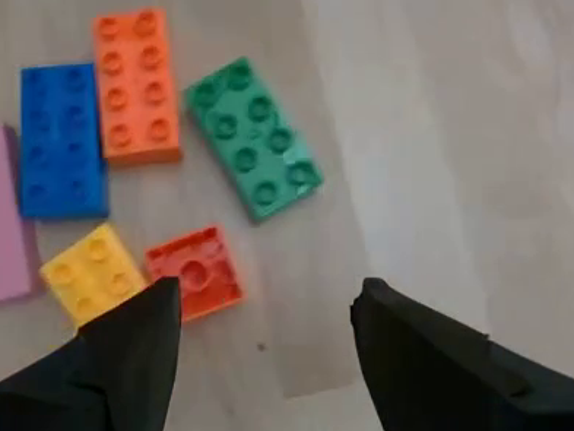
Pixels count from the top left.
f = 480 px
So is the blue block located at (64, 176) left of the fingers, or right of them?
Left
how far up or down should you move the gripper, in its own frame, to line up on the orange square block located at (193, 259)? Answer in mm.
Down by 25mm
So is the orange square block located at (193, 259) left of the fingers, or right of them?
Left
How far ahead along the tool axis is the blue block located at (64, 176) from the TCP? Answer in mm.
Approx. 90mm
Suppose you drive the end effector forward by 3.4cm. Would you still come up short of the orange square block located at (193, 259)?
Yes
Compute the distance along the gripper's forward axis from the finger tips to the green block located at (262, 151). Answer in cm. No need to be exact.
Approx. 10cm
